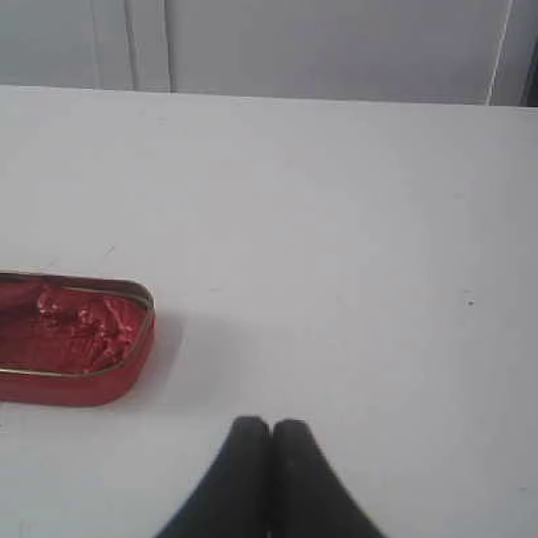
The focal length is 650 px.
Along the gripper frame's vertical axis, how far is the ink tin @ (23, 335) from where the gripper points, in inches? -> down 3.0
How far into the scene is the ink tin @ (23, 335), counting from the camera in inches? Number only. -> 14.1
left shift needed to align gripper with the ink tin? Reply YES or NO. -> YES.
